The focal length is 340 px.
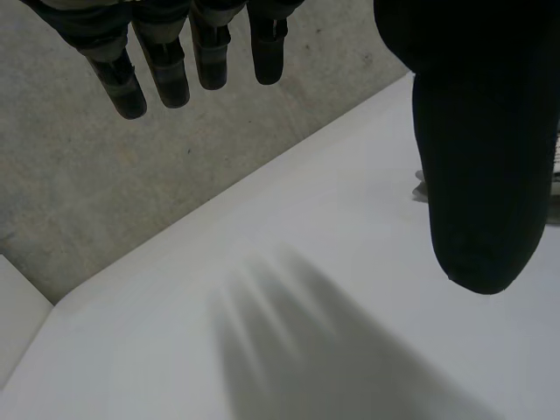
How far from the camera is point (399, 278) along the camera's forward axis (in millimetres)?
215

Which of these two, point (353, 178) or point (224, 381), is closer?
point (224, 381)

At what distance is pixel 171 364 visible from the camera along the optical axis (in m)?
0.258

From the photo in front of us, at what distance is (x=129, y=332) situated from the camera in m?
0.345

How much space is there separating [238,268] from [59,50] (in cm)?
49.3

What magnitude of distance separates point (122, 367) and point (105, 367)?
0.094 feet

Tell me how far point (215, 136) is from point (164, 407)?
519mm

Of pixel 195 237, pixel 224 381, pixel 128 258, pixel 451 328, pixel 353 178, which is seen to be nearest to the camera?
pixel 451 328

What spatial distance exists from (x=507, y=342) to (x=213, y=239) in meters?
0.362

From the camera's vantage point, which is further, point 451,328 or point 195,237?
point 195,237

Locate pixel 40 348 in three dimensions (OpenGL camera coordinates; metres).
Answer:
(-0.316, -0.179, -0.448)

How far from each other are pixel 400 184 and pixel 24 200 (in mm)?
603

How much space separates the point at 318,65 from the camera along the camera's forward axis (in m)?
0.698

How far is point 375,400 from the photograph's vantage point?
0.508 feet

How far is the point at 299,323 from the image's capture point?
0.743 feet

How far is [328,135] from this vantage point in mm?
634

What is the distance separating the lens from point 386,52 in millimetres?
742

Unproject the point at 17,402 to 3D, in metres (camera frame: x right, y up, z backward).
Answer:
(-0.267, -0.192, -0.345)

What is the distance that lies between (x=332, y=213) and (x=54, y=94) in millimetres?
514

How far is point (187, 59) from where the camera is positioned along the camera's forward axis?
0.613 m

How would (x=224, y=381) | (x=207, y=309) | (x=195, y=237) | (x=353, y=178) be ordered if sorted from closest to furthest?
1. (x=224, y=381)
2. (x=207, y=309)
3. (x=353, y=178)
4. (x=195, y=237)

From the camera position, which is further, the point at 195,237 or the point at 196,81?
the point at 196,81

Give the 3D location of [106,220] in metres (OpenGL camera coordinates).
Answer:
(-0.319, -0.013, -0.625)
